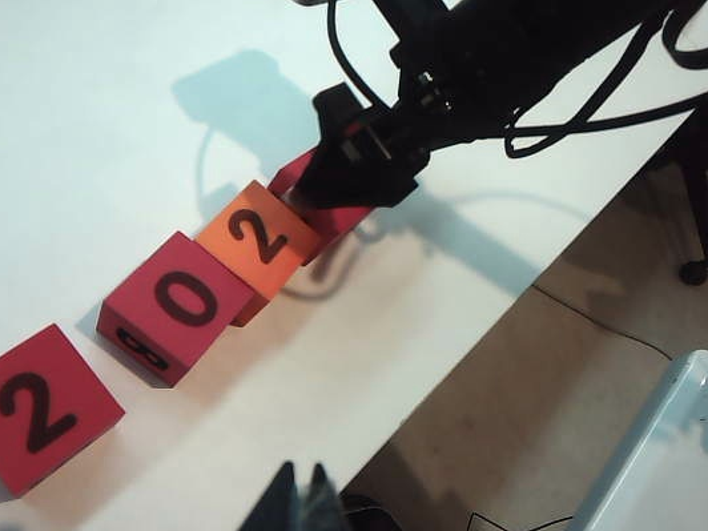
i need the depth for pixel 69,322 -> Approx. 317 millimetres
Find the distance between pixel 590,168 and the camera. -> Approx. 544 millimetres
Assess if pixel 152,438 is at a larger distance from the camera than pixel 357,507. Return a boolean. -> False
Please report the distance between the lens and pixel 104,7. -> Approx. 389 millimetres
